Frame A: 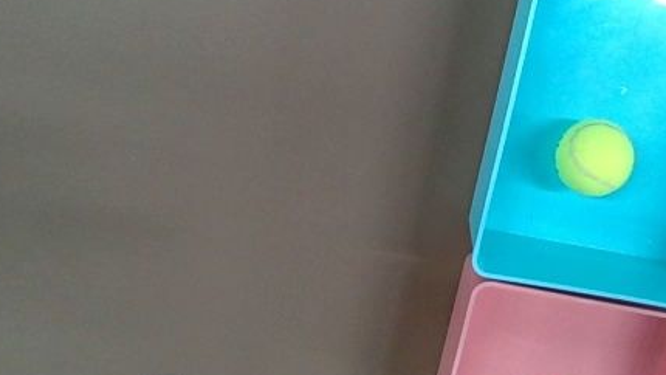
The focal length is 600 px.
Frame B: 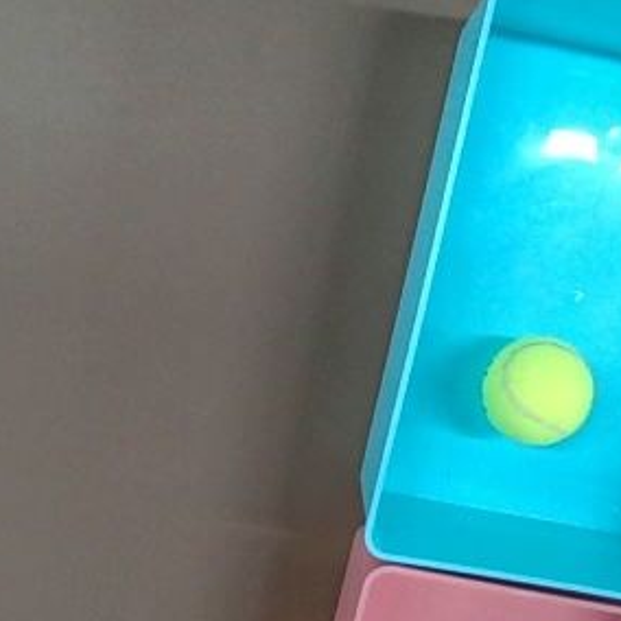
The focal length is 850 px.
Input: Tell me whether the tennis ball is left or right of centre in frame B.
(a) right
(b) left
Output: (a)
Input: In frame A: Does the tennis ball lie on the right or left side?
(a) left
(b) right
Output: (b)
